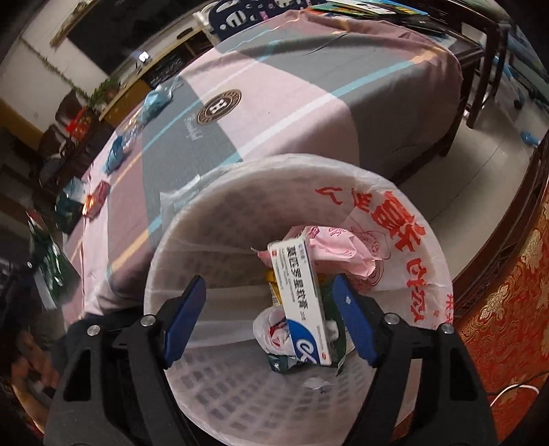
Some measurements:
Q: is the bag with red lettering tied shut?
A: no, it's wide open
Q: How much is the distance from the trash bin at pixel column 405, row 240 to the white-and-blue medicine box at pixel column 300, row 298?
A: 10.8 centimetres
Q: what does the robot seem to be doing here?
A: it looks like it's clearing up litter by putting it into a lined bin.
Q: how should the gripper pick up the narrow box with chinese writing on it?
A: pinch it gently by its sides so it doesn't crush
